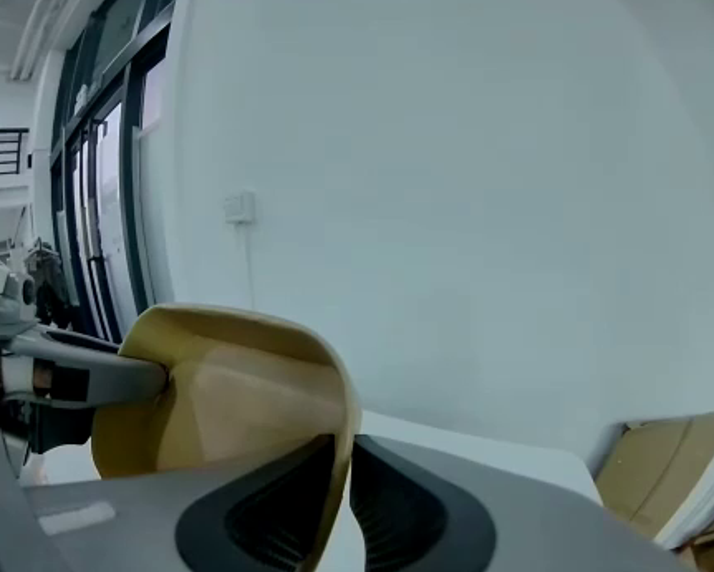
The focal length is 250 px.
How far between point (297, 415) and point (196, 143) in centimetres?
86.5

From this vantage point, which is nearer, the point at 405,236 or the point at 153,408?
the point at 153,408

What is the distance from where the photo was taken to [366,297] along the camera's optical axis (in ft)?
1.878

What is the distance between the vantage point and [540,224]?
0.426 m

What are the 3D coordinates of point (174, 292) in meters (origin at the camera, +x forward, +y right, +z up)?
(0.776, -0.649, -0.010)

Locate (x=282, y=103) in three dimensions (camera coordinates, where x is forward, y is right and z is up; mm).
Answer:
(543, -177, 453)

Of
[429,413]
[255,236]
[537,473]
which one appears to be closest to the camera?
[537,473]

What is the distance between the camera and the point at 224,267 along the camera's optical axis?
697mm

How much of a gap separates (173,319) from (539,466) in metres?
0.562

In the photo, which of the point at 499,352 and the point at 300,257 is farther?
the point at 300,257

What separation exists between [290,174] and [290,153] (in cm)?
5.3

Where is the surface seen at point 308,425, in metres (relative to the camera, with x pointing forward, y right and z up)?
(0.121, -0.026, -0.075)

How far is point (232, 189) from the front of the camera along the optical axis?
64.0 centimetres

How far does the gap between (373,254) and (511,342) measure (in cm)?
35.3

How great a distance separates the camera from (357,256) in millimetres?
562

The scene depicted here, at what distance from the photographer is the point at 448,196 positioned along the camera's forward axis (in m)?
0.476

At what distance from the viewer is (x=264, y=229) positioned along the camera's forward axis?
0.629m

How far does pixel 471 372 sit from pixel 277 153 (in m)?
0.692

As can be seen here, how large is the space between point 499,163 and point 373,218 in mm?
274

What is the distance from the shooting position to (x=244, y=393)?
0.134 metres

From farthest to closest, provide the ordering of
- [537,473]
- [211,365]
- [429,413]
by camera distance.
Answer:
[429,413]
[537,473]
[211,365]

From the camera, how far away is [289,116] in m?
0.545

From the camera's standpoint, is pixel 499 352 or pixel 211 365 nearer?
pixel 211 365
